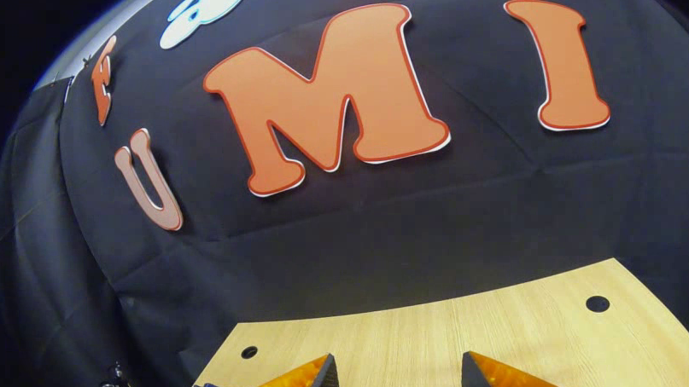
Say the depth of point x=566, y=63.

12.4 inches.

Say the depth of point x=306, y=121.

17.7 inches.

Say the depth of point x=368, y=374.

17.0 inches.

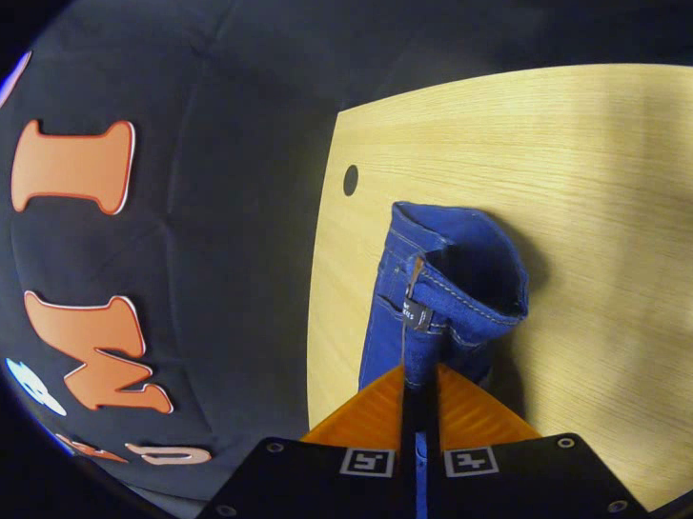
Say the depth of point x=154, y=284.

20.8 inches.

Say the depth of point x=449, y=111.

11.2 inches.

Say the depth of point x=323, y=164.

24.8 inches.

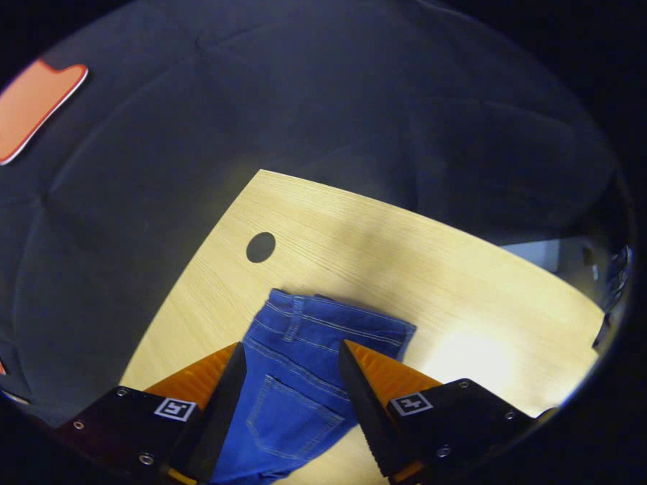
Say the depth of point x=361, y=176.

22.4 inches.

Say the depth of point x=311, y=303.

10.2 inches.

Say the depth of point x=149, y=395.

2.1 inches.

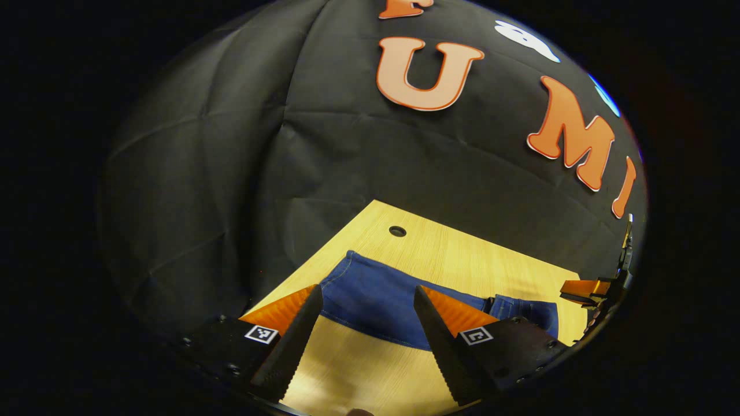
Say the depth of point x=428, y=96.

15.2 inches.

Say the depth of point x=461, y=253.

20.8 inches.

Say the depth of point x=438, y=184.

21.9 inches.

